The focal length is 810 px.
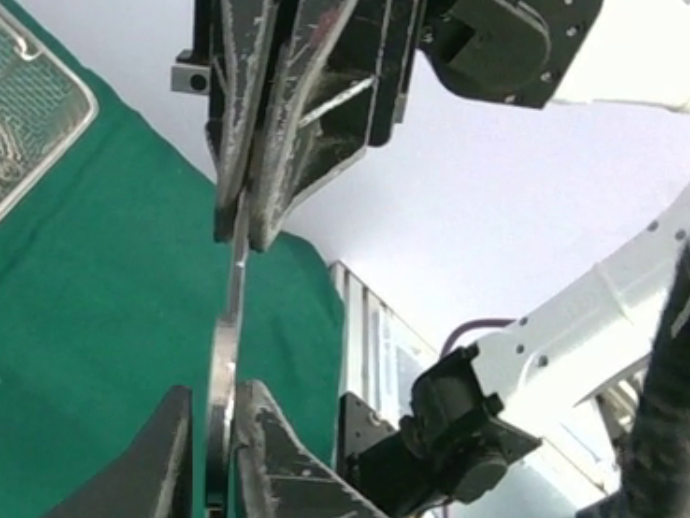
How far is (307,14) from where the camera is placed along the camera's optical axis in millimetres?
217

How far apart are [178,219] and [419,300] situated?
354 mm

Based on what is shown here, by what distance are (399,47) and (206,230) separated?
1.599ft

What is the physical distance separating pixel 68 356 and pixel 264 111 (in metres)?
0.324

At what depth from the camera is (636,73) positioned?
396 mm

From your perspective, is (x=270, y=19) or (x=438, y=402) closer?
(x=270, y=19)

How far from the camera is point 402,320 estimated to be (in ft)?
3.160

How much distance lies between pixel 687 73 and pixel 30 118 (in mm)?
424

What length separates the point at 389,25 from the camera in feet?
0.833

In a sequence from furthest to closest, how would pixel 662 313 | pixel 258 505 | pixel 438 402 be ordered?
pixel 438 402
pixel 662 313
pixel 258 505

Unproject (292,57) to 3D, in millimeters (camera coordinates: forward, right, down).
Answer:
(214, -14, -53)

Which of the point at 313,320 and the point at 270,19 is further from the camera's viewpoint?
the point at 313,320

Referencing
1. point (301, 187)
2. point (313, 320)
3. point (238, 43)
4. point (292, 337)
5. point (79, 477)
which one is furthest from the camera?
point (313, 320)

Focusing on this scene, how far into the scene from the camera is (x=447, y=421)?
0.586 metres

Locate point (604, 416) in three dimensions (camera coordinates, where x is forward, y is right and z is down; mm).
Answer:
(1165, 348, 216)

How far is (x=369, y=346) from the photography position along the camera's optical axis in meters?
0.841

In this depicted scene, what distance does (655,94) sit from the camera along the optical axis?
411 mm

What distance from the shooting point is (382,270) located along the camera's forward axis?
93.2cm

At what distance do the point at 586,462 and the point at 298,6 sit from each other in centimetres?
94.3

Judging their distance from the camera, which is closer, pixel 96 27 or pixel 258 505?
pixel 258 505

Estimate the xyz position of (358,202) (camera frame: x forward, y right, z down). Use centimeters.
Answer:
(88.6, 1.0, -6.0)

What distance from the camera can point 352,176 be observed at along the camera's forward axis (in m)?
0.870

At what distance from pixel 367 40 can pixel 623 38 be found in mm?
172
